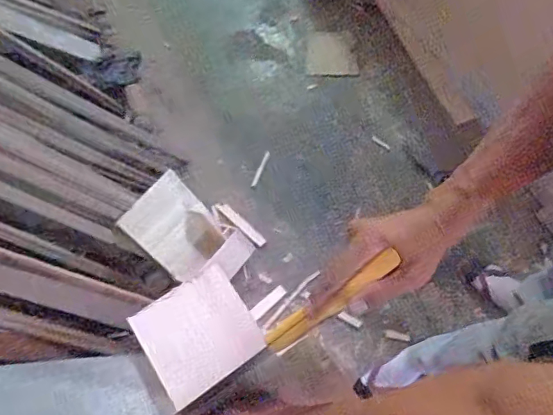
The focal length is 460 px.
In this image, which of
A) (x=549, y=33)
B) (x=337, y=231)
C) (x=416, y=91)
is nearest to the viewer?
(x=549, y=33)

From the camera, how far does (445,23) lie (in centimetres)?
116.1

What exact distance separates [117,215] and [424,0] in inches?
37.49

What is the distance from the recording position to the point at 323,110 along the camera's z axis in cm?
159.9

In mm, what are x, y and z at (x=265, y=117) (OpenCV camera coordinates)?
(-27, -302, 1590)

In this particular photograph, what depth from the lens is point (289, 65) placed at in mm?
1652

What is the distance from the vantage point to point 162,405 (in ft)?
3.59

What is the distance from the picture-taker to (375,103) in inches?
62.12

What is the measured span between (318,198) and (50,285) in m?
0.76

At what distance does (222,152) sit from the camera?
5.105 ft

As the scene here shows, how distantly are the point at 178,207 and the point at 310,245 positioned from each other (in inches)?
15.54

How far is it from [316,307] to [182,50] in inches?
62.13

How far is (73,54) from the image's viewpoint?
159.1cm

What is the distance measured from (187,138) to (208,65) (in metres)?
0.39

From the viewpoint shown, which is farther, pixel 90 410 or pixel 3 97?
pixel 3 97

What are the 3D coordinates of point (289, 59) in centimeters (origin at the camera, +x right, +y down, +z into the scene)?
(5.4, -51.6, 165.8)

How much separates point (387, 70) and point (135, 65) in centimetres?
86.1

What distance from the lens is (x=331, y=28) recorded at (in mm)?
1674

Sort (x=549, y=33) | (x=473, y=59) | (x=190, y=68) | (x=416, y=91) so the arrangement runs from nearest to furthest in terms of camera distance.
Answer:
(x=549, y=33) < (x=473, y=59) < (x=416, y=91) < (x=190, y=68)

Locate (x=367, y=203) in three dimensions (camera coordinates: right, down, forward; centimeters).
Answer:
(29.3, -1.4, 145.4)

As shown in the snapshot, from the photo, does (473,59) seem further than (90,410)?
Yes

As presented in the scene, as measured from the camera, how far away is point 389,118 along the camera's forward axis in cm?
155.6

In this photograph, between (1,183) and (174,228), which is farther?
(174,228)
